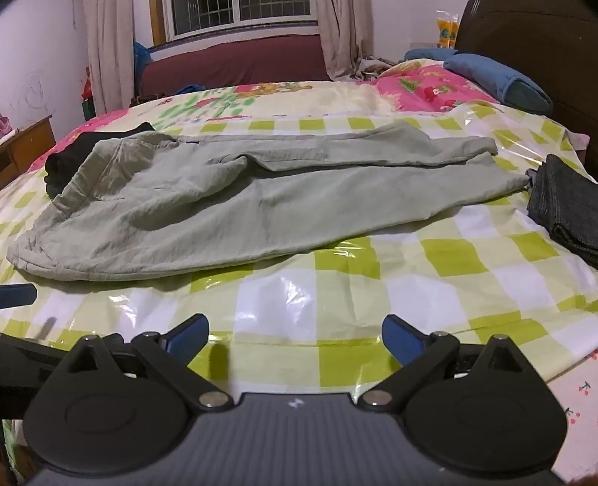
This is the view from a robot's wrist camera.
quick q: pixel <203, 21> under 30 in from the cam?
no
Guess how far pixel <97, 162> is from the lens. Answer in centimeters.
33.0 cm
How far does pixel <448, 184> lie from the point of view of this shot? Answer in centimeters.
33.6 cm
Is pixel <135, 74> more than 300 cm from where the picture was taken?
no
